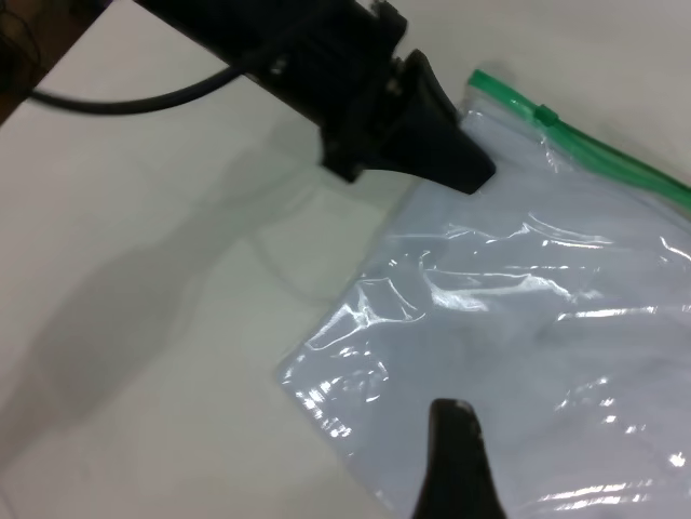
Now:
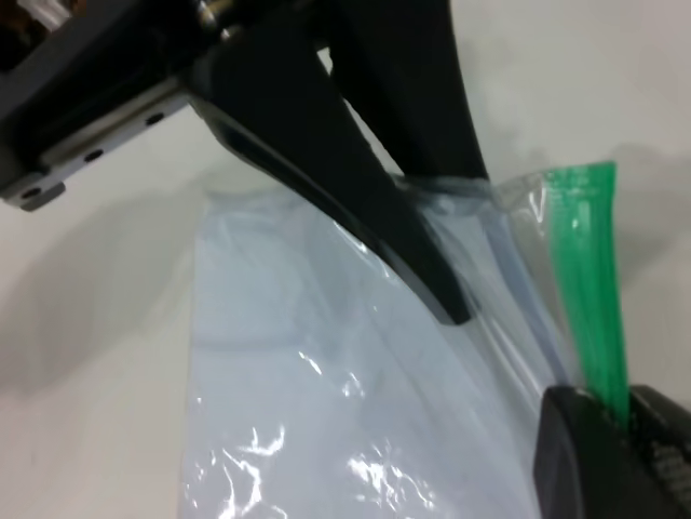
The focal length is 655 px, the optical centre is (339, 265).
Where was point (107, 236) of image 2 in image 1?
[120, 289]
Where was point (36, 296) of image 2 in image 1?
[68, 351]
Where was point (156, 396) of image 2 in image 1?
[203, 385]
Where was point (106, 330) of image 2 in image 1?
[143, 355]
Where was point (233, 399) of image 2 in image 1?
[270, 363]
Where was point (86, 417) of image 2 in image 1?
[148, 420]
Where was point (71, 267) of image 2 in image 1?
[95, 320]
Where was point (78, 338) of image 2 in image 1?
[120, 368]
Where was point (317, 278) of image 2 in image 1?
[309, 266]
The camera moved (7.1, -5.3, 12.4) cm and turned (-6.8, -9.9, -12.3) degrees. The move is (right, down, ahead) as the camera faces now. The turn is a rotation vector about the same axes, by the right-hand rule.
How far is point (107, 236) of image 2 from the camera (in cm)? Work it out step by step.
In image 1: (120, 289)
Lens distortion: small
With the camera's turn undone = (120, 289) rotated by (6.8, 9.9, 12.3) degrees = (247, 178)
Disparity in x = 247 - 107 = 140 px
Pixels from centre = 247 - 339 = -92 px
Depth = (focal length * move right - pixels from centre * move ahead) / disparity = (655 * 7.1 - (-92) * 12.4) / 140 = (4650.5 - (-1140.8)) / 140 = 5791.3 / 140 = 41.4 cm
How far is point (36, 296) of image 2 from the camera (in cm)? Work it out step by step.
In image 1: (68, 351)
Lens distortion: small
With the camera's turn undone = (68, 351) rotated by (6.8, 9.9, 12.3) degrees = (190, 226)
Disparity in x = 190 - 36 = 154 px
Pixels from centre = 190 - 339 = -149 px
Depth = (focal length * move right - pixels from centre * move ahead) / disparity = (655 * 7.1 - (-149) * 12.4) / 154 = (4650.5 - (-1847.6)) / 154 = 6498.1 / 154 = 42.2 cm
